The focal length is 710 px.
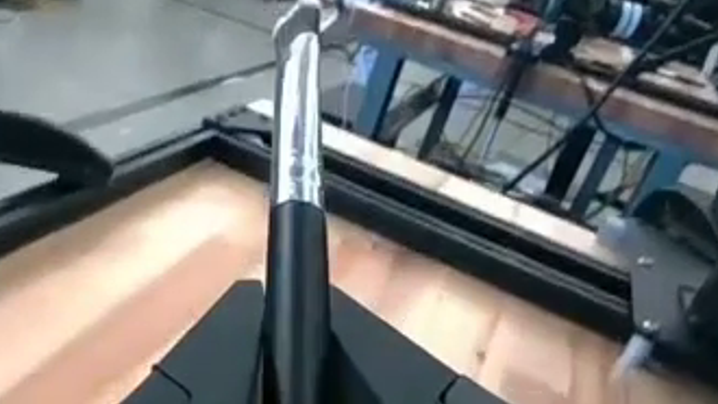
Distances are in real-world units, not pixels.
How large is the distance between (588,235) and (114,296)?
39.0cm

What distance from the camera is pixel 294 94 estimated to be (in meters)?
0.123

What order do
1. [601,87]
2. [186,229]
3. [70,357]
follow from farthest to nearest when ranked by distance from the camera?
[601,87] > [186,229] > [70,357]

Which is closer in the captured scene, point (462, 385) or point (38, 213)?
point (462, 385)

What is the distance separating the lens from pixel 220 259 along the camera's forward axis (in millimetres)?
394

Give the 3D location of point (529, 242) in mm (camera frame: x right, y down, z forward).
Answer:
(115, 28, 516)

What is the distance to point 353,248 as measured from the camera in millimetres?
462

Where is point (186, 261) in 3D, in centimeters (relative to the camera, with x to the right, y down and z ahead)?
(-9.6, 3.3, 37.9)

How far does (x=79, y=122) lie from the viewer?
95.74 inches

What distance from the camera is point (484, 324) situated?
43.0 centimetres

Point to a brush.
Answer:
[294,213]

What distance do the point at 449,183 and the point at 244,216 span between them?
0.222m

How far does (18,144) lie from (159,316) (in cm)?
13.0

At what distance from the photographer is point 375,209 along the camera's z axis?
494 millimetres

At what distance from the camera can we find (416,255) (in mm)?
485

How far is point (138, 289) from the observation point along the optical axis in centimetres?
34.1

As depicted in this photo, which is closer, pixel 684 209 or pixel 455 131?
pixel 684 209

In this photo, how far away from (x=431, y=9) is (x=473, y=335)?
128.8 cm
